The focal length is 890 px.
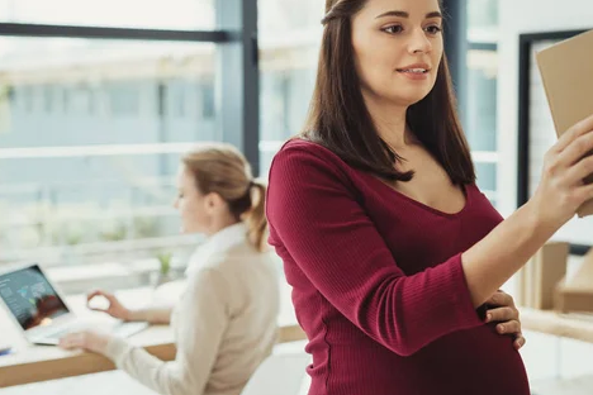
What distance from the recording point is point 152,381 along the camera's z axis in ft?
7.47

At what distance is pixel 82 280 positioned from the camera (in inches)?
142

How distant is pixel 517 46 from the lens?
3317 millimetres

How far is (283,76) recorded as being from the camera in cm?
364

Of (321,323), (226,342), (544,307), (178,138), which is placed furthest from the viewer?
(178,138)

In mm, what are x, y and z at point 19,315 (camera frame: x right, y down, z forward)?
(-795, 340, 2575)

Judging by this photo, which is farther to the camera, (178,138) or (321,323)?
(178,138)

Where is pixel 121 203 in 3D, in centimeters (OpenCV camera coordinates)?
(-72, 2, 367)

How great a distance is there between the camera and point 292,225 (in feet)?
3.85

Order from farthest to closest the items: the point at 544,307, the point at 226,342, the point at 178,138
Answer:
1. the point at 178,138
2. the point at 544,307
3. the point at 226,342

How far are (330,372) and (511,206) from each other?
2300 millimetres

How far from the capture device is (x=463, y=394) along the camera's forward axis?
1222 millimetres

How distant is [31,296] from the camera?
266 cm

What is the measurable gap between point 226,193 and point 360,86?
1171mm

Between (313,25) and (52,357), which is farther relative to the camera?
(313,25)

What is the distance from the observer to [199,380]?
2226 millimetres

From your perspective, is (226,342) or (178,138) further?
(178,138)

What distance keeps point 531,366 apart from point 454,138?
2.26 metres

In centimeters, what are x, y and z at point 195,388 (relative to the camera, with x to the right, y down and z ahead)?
(-25, 48, 223)

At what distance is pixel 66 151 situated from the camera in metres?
3.52

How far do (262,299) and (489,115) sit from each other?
6.57 feet

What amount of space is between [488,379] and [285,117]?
98.5 inches

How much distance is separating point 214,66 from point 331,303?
8.07ft
